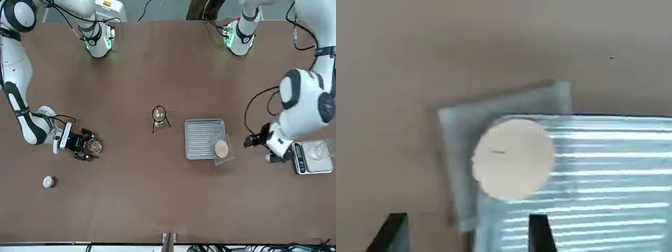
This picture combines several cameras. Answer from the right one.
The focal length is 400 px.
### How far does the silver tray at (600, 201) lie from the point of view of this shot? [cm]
Looks like 44 cm.

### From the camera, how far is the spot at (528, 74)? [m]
It's roughly 0.38 m from the lens.

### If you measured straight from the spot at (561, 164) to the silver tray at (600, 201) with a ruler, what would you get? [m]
I get 0.07 m.

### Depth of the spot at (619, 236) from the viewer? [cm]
That's 46 cm.

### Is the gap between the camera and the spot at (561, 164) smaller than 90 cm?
yes

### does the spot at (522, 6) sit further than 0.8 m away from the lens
no

